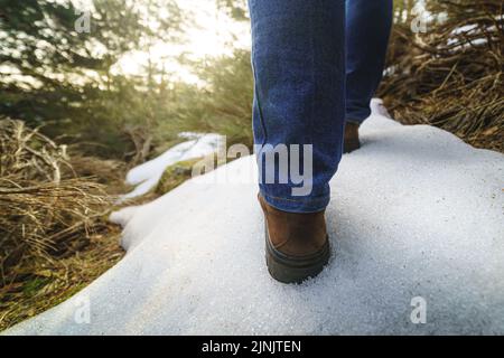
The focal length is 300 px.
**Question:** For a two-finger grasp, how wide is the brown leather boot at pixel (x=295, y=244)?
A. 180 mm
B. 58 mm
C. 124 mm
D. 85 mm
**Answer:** D

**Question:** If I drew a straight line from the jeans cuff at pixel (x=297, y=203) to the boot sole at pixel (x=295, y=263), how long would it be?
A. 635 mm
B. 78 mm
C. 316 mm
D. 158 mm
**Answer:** B

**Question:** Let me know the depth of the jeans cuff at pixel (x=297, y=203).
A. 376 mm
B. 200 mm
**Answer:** A

